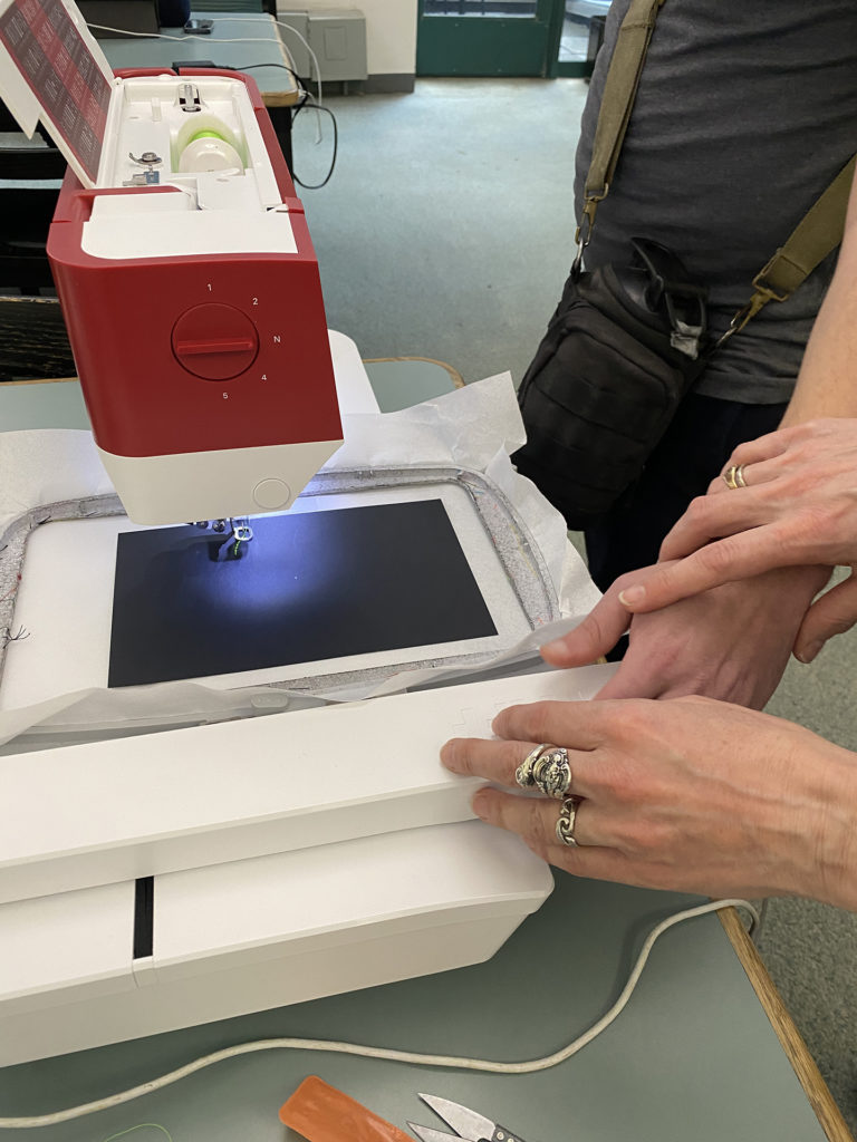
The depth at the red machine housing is 49.0cm.
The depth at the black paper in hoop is 61.5cm.
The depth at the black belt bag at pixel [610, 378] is 76.8cm.
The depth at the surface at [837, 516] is 52.9cm.
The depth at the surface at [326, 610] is 61.0cm.
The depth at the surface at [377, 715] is 52.6cm.
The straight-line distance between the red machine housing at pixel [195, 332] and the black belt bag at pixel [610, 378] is 36.1cm.
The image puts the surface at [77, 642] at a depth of 58.7cm.
